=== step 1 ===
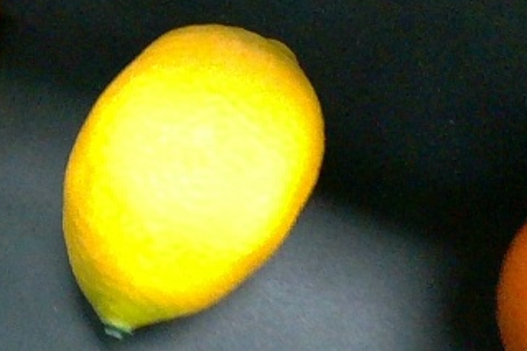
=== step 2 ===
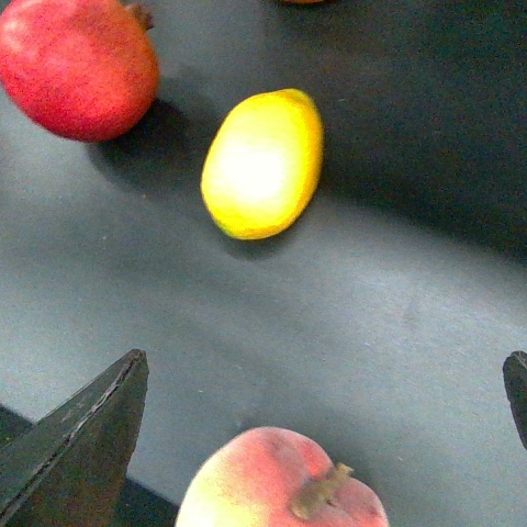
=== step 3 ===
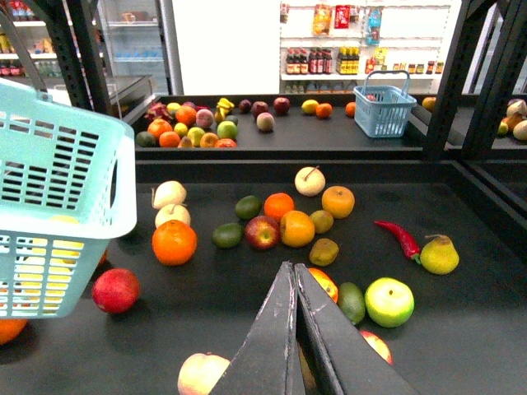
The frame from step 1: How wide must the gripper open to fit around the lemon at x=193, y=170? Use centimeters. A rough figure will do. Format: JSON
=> {"value_cm": 8}
